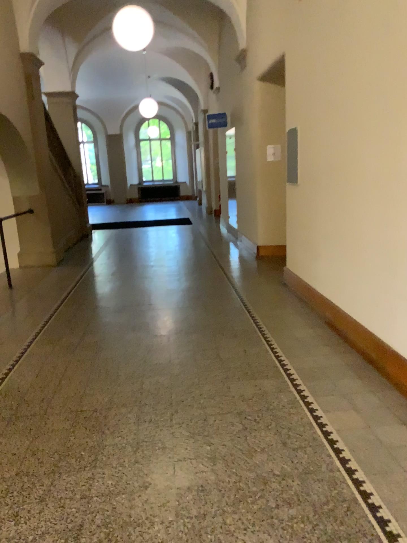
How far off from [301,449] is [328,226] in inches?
87.8

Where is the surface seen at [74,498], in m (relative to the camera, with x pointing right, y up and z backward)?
(-0.59, -1.07, -2.06)

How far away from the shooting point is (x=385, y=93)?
2.85 meters

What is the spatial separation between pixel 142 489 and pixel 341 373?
1666 millimetres

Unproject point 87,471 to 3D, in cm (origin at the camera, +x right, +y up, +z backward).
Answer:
(-58, -103, -223)

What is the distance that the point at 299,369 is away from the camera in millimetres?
3225

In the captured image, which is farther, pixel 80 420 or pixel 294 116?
pixel 294 116

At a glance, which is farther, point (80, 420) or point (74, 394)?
point (74, 394)

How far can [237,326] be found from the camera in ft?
13.6

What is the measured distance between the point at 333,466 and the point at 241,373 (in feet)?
3.68

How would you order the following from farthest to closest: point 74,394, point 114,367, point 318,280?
point 318,280, point 114,367, point 74,394

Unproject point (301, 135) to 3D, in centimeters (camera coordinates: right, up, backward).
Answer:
(104, 137, -469)

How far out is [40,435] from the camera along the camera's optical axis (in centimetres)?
257

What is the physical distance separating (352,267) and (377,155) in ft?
3.07

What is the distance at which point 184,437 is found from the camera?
249 cm

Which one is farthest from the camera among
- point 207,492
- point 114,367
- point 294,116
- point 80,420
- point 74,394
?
point 294,116

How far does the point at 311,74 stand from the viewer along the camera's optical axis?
4223 millimetres

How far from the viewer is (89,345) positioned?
3869 mm

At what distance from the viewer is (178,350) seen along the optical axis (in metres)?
3.71

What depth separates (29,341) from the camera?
157 inches

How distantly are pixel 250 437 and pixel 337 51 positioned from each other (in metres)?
3.01

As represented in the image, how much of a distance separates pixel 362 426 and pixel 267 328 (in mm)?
1616

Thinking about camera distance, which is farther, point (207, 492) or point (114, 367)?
point (114, 367)
